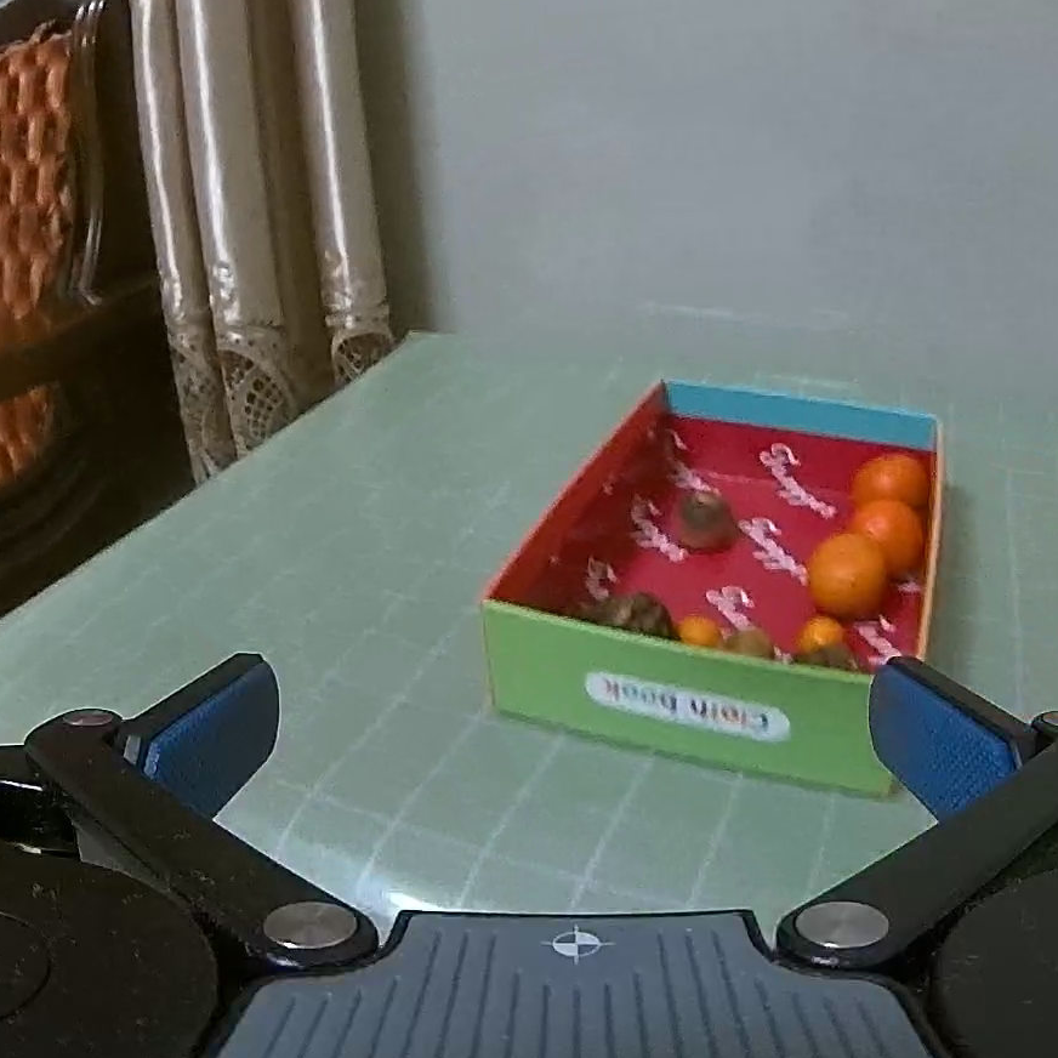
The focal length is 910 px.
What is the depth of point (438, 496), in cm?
54.0
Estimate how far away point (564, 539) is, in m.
0.418
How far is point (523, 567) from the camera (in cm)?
37.6
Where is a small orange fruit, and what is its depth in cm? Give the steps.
Pixel: (851, 568)
Opposite edges: (845, 533), (851, 620)
Size in the image = √((851 - 845)² + (620 - 533)²) = 87 px
True size ≈ 4.1 cm
Distance = focal length · true size / size in the image = 910 · 4.1 / 87 = 42.9 cm
